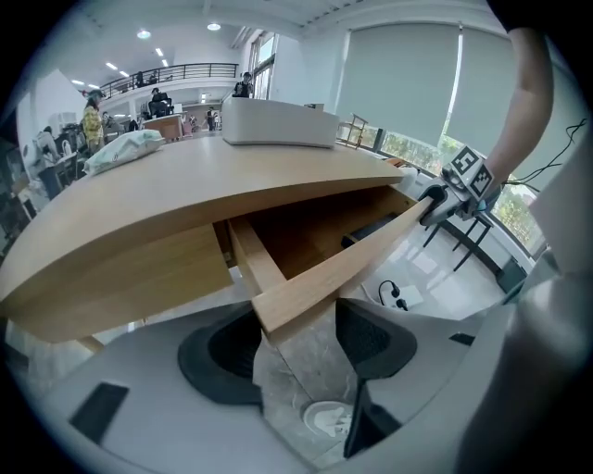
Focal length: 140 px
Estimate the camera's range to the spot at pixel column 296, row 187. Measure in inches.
That's 4.0in.
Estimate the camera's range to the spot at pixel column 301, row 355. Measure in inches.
That's 13.4in.
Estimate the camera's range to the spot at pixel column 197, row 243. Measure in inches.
That's 4.3in.
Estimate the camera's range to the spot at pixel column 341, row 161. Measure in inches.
That's 7.9in.
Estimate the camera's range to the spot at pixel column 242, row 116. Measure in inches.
That's 7.5in.
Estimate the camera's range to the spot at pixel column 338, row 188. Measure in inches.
That's 5.2in.
